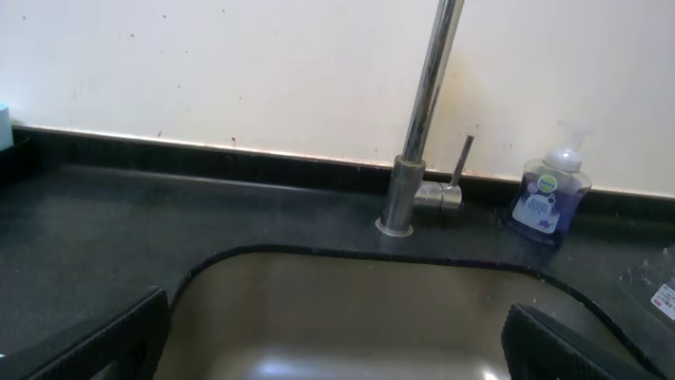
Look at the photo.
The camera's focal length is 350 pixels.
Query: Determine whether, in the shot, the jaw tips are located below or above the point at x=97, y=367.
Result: Above
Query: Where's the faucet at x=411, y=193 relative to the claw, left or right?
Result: Right
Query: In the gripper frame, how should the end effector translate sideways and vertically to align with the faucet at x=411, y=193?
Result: Right: 8.1cm, then down: 11.1cm
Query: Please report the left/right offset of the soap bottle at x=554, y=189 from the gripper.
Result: Right: 26.4cm
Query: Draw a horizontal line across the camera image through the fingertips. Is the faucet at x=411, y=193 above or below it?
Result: Above
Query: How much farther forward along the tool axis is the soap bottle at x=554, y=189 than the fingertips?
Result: About 31.2cm
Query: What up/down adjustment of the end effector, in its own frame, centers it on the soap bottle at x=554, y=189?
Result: Down: 12.1cm
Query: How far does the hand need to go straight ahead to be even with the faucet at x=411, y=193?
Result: About 28.0cm
